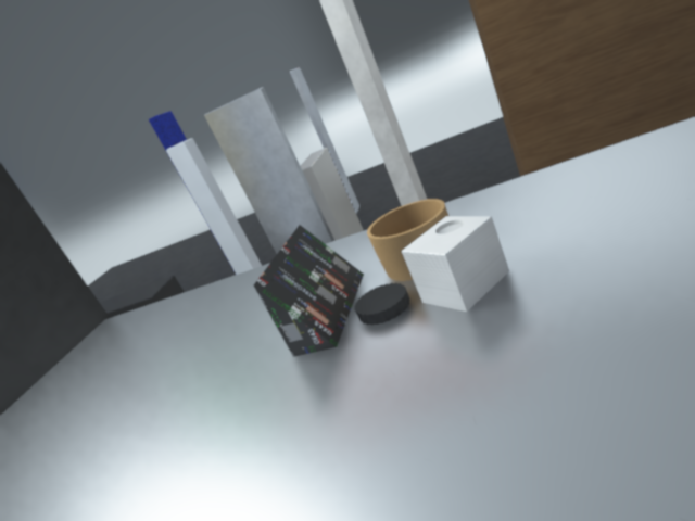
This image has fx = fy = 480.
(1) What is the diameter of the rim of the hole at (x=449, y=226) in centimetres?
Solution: approximately 2.6 cm
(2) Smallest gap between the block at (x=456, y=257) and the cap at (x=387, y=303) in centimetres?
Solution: approximately 1.3 cm
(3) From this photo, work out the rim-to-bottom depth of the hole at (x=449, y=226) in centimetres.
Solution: approximately 0.4 cm
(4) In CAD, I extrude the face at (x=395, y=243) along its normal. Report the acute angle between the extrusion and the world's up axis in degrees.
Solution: approximately 90°
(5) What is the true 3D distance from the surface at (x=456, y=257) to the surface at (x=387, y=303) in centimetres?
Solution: approximately 8.6 cm
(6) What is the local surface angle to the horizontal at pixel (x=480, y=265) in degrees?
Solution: approximately 90°
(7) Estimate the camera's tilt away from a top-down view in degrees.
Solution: approximately 69°
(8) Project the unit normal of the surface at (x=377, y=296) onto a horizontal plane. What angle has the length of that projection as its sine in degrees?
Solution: approximately 0°
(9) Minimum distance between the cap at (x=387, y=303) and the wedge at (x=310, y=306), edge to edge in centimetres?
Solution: approximately 1.3 cm
